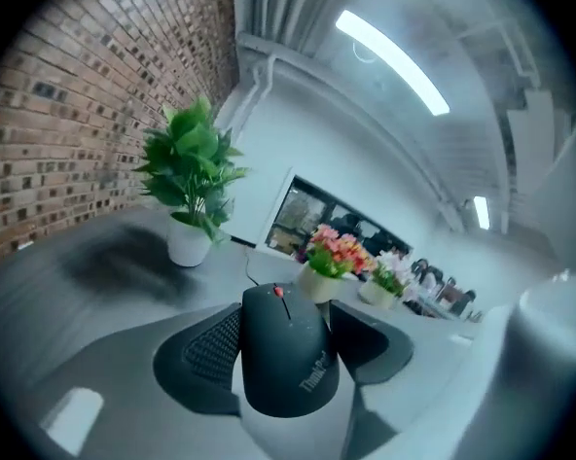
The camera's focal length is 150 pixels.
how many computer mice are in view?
There is one computer mouse.
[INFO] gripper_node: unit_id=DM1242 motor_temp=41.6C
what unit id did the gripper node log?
The logged unit id is DM1242.
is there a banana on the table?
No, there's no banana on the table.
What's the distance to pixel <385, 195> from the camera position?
256.2cm
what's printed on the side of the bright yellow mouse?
The mouse is black; it says ThinkPad.
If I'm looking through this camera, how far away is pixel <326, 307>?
36.2cm
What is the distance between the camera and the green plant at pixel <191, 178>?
21.9cm
